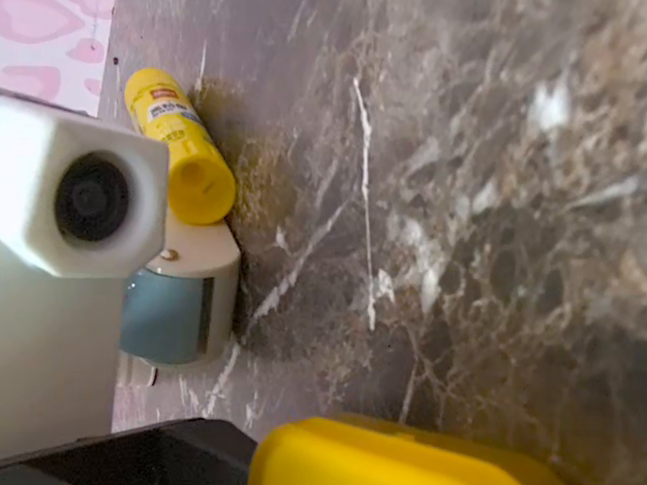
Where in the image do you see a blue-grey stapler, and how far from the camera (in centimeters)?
(175,306), 23.6 centimeters

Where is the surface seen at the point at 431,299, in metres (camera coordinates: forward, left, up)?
(0.131, -0.023, -0.011)

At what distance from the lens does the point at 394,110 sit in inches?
5.76

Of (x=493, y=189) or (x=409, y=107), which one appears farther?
(x=409, y=107)

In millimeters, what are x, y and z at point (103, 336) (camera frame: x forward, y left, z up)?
(173, 53, -23)

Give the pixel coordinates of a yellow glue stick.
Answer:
(180, 143)

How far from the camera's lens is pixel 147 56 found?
0.423 m

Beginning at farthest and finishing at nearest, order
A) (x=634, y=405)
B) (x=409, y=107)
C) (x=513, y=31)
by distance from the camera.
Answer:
(x=409, y=107)
(x=513, y=31)
(x=634, y=405)

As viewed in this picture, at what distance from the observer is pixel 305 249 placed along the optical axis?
194 millimetres

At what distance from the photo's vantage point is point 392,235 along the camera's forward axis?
0.481ft

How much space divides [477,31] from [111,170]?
0.088 meters

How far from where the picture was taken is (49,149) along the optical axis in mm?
148

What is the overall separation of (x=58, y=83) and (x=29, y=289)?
23.88 inches

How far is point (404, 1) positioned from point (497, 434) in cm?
8.5

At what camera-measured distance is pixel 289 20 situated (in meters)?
0.206

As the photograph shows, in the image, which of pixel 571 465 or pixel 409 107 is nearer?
pixel 571 465

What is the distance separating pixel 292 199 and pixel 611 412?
0.133 m

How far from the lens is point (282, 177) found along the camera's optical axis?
0.700ft

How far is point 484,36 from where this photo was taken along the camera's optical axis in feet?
0.384
